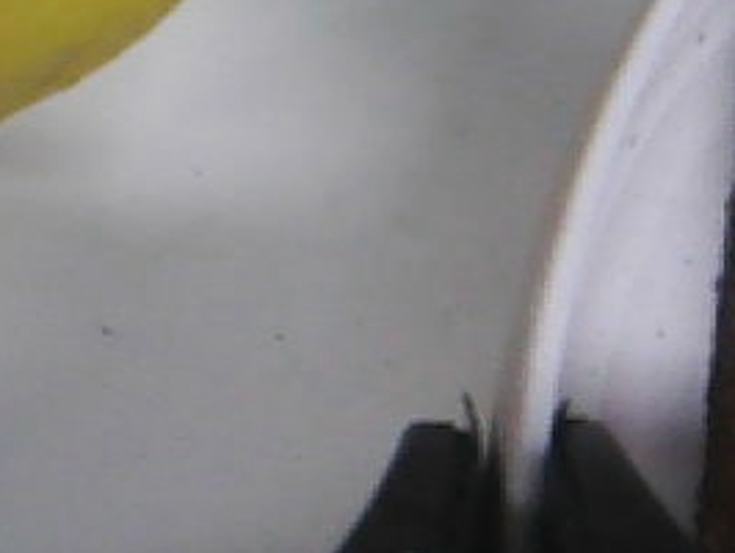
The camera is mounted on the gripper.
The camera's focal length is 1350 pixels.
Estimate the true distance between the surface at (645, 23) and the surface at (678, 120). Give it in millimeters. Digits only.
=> 29
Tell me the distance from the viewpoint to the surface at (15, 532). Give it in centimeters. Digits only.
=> 16.5
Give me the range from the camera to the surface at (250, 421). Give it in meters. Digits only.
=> 0.181
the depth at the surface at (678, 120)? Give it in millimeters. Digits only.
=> 159
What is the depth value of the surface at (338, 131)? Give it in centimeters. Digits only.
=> 19.3
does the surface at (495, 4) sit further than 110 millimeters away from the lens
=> yes
